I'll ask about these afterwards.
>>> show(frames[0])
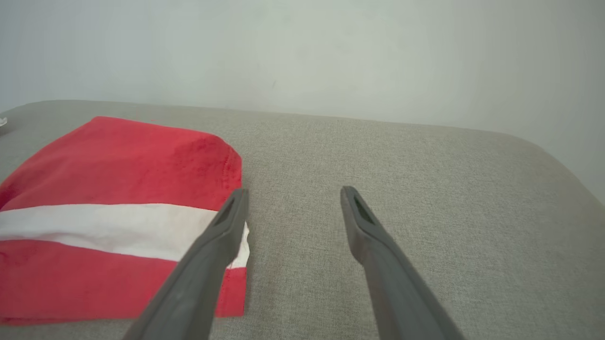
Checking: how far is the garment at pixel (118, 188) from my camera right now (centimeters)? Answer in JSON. {"estimate_cm": 16}
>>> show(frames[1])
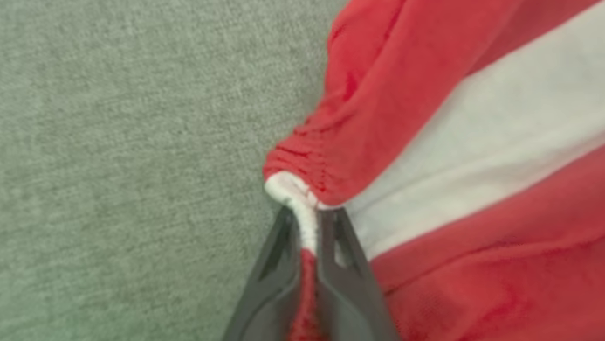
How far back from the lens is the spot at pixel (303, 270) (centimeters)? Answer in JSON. {"estimate_cm": 9}
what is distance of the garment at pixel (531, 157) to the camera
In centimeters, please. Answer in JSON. {"estimate_cm": 10}
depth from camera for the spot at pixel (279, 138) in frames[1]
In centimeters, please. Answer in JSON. {"estimate_cm": 11}
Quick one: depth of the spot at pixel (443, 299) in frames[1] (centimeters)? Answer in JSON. {"estimate_cm": 9}
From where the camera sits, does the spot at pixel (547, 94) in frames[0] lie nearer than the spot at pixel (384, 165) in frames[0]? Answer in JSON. {"estimate": false}
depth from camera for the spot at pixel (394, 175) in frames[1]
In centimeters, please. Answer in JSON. {"estimate_cm": 10}
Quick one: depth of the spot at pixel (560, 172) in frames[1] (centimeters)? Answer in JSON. {"estimate_cm": 10}
